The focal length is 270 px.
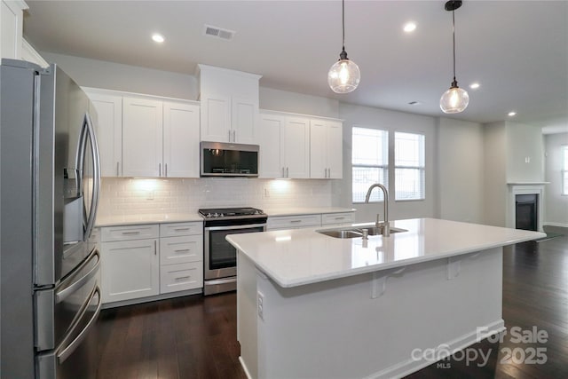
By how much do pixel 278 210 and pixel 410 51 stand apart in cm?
261

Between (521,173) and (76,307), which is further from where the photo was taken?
(521,173)

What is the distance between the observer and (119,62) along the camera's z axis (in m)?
3.33

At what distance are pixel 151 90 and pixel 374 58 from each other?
2.86 metres

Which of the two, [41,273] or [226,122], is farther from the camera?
[226,122]

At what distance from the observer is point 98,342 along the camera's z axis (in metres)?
2.24

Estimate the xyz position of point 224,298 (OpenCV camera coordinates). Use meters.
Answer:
(-0.70, 1.27, 3.11)

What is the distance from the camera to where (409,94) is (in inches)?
177

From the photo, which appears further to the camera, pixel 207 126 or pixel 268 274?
pixel 207 126

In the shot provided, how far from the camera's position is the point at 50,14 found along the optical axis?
7.78 ft

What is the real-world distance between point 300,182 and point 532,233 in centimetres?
295

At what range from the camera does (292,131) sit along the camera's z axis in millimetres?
4039

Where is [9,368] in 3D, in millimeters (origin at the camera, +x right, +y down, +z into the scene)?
(-1296, 846, 1257)

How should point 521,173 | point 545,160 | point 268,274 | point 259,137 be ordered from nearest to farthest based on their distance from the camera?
point 268,274
point 259,137
point 521,173
point 545,160

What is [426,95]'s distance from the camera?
14.9 feet

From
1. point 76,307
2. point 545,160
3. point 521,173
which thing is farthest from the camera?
point 545,160

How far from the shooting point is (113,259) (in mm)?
2787

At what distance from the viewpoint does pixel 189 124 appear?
337 centimetres

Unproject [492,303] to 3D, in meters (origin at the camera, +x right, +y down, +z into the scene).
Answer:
(1.82, 0.99, 2.33)

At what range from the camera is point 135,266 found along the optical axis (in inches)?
113

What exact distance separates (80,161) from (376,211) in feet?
16.3

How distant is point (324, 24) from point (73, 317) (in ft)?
9.58

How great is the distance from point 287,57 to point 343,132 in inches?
83.8
